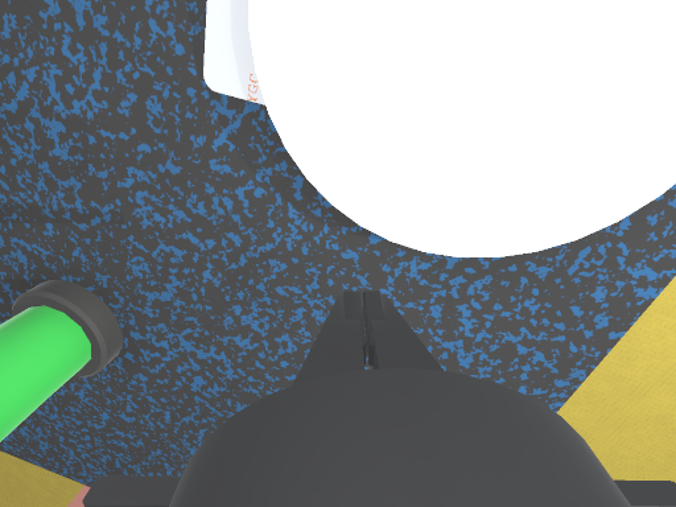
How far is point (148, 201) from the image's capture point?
0.27 meters

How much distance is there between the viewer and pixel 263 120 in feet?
0.74

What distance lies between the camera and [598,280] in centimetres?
22.7

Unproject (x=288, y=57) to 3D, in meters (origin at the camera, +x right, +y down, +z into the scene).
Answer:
(-0.026, -0.102, 0.192)

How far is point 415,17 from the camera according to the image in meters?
0.18

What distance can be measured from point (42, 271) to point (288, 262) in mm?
222

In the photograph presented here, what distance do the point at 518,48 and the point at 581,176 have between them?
0.07 meters

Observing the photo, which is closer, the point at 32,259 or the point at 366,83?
the point at 366,83

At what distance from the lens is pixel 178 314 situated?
1.002 feet

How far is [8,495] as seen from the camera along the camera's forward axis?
1.96 metres

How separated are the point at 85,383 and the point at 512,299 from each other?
40.1cm

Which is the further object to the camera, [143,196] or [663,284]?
[143,196]

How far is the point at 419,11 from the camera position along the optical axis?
182mm

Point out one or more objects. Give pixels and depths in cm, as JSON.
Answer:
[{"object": "plate", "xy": [474, 114], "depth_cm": 19.7}]

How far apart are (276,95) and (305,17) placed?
4.0 centimetres

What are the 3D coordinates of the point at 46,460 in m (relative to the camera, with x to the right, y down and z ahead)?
(-0.351, 0.249, 0.445)

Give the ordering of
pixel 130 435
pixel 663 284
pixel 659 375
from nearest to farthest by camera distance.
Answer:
pixel 663 284, pixel 130 435, pixel 659 375

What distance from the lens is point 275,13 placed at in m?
0.18
